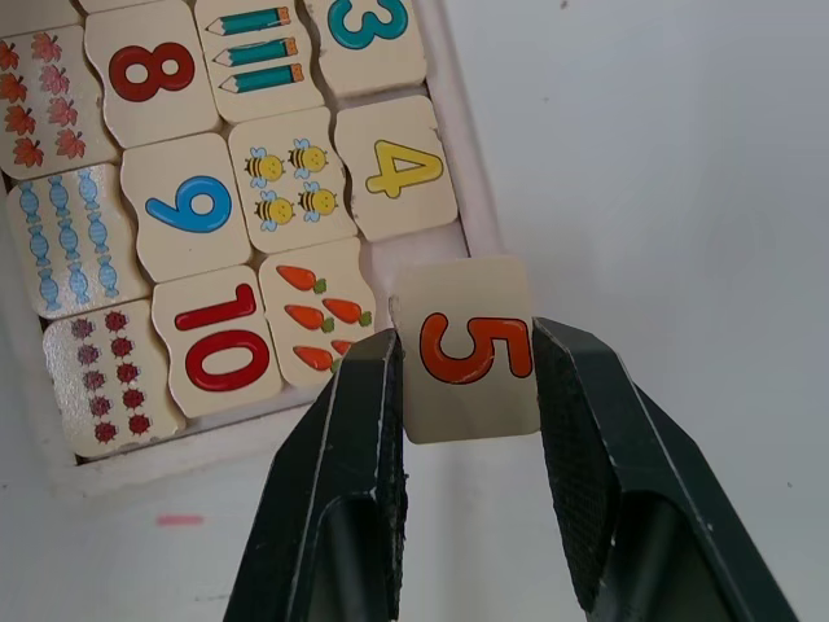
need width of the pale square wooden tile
24 mm
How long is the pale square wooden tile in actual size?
35 mm
